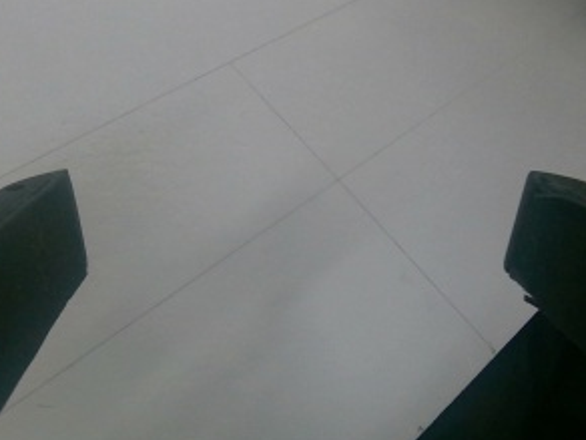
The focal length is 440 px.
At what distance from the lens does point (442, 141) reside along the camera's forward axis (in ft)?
0.81

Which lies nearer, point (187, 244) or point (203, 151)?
point (187, 244)

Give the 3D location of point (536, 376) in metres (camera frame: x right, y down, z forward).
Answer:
(0.109, 0.070, 0.199)

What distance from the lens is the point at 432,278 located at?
211 millimetres

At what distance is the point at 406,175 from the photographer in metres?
0.23

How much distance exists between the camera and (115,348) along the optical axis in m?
0.17

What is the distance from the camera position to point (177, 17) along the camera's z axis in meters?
0.26

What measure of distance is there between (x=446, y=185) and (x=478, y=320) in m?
0.07

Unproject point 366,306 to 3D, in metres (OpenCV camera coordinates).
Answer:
(0.033, 0.039, 0.199)

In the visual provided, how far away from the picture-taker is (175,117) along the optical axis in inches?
8.85

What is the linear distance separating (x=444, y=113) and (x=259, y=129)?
108 mm

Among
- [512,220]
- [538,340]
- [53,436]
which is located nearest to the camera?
[53,436]

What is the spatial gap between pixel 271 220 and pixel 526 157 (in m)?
0.15

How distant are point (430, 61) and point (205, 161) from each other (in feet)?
0.50

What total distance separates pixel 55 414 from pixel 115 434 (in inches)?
0.96

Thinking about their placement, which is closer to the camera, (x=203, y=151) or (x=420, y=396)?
(x=420, y=396)

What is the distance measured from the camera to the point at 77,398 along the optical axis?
16.3 cm

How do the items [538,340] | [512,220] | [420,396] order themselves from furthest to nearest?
[512,220], [538,340], [420,396]

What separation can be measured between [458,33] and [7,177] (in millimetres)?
274

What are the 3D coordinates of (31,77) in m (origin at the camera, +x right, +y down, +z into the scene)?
(-0.138, -0.075, 0.221)

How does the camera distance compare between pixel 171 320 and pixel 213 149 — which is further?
pixel 213 149

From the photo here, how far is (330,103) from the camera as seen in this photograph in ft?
0.80

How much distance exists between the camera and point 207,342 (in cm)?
18.0
